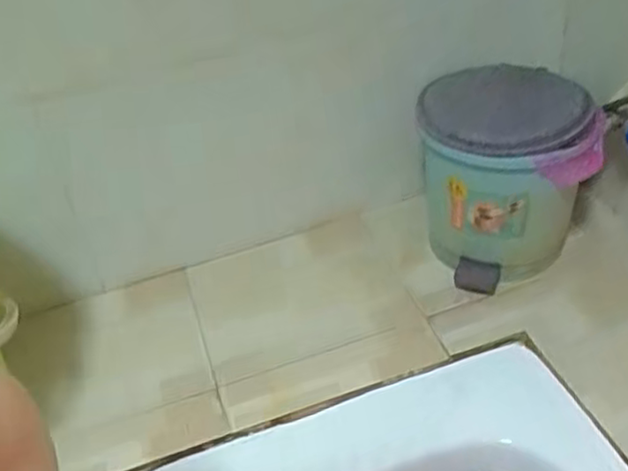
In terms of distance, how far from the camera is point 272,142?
1.21 meters

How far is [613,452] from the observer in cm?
76.4

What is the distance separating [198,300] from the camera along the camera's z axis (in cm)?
101.5

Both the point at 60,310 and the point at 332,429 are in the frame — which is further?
the point at 60,310

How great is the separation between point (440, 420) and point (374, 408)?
0.08 metres

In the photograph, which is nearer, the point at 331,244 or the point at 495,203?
the point at 495,203

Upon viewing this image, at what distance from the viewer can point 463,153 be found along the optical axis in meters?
0.89

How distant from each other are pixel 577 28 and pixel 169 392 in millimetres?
841

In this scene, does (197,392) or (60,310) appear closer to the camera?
(197,392)

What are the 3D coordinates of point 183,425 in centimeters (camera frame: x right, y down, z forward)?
(-16.1, 23.6, 86.0)

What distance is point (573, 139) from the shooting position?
0.87 meters

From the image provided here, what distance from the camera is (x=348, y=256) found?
1.06 m

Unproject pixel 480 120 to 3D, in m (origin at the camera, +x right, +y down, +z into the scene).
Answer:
(0.208, -0.144, 0.867)

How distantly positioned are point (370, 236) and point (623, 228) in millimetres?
393

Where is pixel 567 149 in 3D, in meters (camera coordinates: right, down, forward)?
(0.318, -0.108, 0.866)

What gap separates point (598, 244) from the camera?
104.5 centimetres

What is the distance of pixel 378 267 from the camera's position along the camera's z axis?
1034 mm

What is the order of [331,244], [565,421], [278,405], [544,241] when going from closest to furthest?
[565,421] → [278,405] → [544,241] → [331,244]

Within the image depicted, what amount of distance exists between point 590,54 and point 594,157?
0.31 metres

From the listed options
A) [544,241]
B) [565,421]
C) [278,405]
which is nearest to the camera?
[565,421]

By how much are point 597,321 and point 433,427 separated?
0.28 meters

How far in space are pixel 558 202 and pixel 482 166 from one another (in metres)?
0.13

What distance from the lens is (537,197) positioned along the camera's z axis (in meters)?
0.90
